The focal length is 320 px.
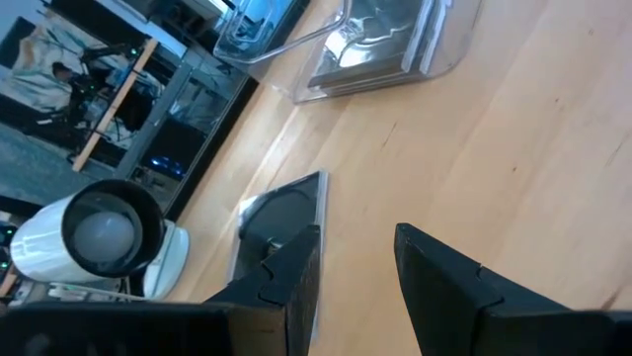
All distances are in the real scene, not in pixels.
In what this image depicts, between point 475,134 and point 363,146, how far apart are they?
0.313 ft

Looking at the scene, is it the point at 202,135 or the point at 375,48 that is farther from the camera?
the point at 202,135

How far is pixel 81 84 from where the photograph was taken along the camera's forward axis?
118.66 inches

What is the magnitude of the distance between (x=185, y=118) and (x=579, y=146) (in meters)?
3.35

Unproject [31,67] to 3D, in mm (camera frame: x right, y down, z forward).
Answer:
(-2809, -1107, 3086)

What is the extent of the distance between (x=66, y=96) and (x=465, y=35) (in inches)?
160.49

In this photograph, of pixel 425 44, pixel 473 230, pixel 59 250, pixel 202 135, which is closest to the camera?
pixel 473 230

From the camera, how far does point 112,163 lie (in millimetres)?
3083

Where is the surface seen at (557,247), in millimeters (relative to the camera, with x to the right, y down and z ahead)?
(118, 33, 156)

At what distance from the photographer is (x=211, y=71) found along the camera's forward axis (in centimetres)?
341.3

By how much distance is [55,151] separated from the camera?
10.922 feet

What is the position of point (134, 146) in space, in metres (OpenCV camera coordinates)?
(-1.716, -0.320, 2.960)

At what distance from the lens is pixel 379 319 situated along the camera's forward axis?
8.02 inches

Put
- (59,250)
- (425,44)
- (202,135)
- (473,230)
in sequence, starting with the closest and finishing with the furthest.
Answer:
(473,230) → (425,44) → (59,250) → (202,135)

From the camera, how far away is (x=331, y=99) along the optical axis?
349 mm

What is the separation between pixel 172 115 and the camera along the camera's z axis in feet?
9.56

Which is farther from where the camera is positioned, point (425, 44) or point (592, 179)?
point (425, 44)

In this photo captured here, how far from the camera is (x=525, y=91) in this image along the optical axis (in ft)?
0.66

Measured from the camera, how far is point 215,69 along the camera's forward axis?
3460 millimetres

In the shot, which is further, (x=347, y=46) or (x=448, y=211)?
(x=347, y=46)

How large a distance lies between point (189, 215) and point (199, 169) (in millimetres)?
75

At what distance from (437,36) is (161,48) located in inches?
132.11

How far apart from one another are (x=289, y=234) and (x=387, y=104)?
149mm
